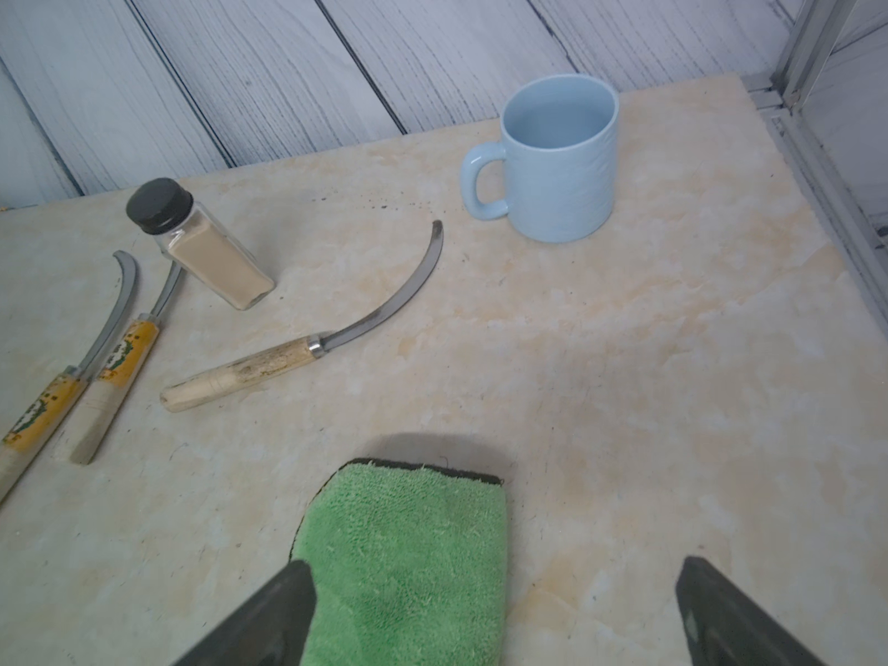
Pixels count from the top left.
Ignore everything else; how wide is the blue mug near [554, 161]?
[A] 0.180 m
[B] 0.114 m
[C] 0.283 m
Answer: B
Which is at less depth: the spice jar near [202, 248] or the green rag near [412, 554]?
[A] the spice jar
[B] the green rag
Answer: B
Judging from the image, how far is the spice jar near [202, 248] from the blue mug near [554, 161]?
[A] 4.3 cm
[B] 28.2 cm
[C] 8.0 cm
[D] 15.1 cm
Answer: B
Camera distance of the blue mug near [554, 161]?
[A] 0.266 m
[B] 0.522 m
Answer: A
